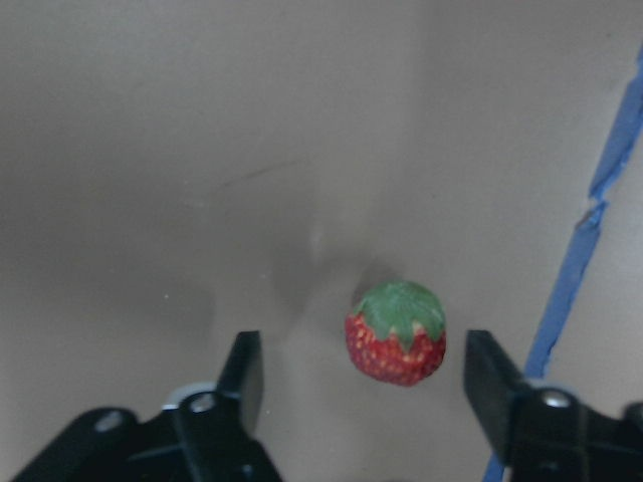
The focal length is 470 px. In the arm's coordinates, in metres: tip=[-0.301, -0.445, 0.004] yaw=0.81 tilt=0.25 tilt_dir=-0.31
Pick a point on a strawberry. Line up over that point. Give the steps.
Strawberry: at (396, 335)
Going straight down, the gripper lands at: (363, 353)
Error right in the image ≈ 0.006 m
Error up in the image ≈ 0.020 m
Image right, in the arm's axes = (cos(yaw), sin(yaw)) = (cos(0.81), sin(0.81)) = (0.689, 0.724)
Image up, in the arm's axes = (-sin(yaw), cos(yaw)) = (-0.724, 0.689)
Move = error right × image right + error up × image up = 0.006 × (0.689, 0.724) + 0.020 × (-0.724, 0.689) = (-0.010, 0.018) m
New position = tip + move = (-0.301, -0.445) + (-0.010, 0.018) = (-0.311, -0.427) m
Length of the move = √((-0.010)² + 0.018²) = 0.021 m
Lined up already (within 0.02 m)? 0.021 ≥ 0.02, so no
